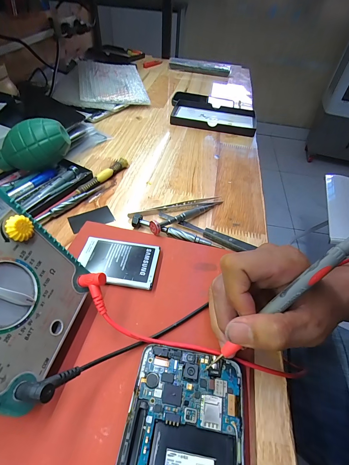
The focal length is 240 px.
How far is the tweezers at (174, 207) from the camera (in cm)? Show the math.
Opposite edges: (127, 216), (221, 198)
Physical span across the view ≈ 12.7 cm
Span in pixels = √((221 − 127)² + (216 − 198)²) = 96 px
Distance = focal length × physical span / span in pixels = 240 × 12.7 / 96 = 31.8 cm
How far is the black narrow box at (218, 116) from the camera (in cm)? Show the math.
Opposite edges: (171, 112), (256, 125)
Physical span across the view ≈ 18.5 cm
Span in pixels = √((256 − 171)² + (125 − 112)²) = 86 px
Distance = focal length × physical span / span in pixels = 240 × 18.5 / 86 = 51.6 cm
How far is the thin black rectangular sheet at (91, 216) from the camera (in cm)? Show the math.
Opposite edges: (70, 226), (111, 212)
Physical span across the view ≈ 5.5 cm
Span in pixels = √((111 − 70)² + (226 − 212)²) = 43 px
Distance = focal length × physical span / span in pixels = 240 × 5.5 / 43 = 30.7 cm
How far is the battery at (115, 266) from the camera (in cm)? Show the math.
Opposite edges: (77, 258), (156, 269)
Physical span across the view ≈ 8.1 cm
Span in pixels = √((156 − 77)² + (269 − 258)²) = 80 px
Distance = focal length × physical span / span in pixels = 240 × 8.1 / 80 = 24.3 cm
